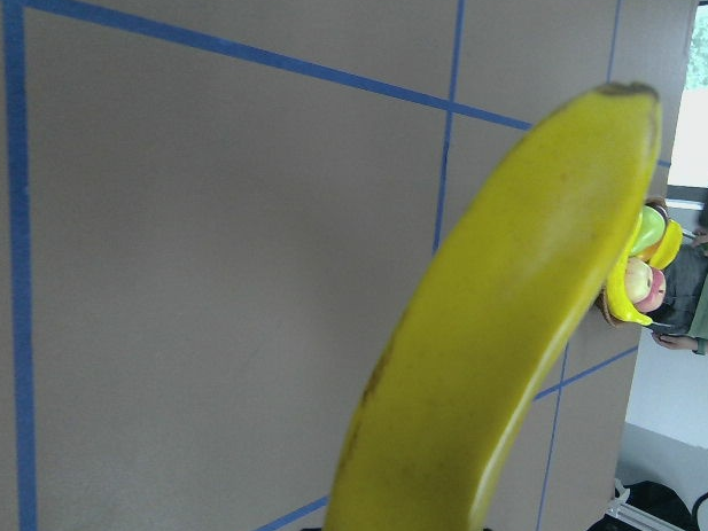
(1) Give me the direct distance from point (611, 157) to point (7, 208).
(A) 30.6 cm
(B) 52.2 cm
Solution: (A) 30.6 cm
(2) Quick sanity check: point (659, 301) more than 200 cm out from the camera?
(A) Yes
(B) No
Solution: (B) No
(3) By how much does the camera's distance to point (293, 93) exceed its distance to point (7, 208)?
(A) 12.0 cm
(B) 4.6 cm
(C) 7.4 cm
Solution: (A) 12.0 cm
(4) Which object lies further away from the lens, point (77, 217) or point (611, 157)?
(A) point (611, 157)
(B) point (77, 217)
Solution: (B) point (77, 217)
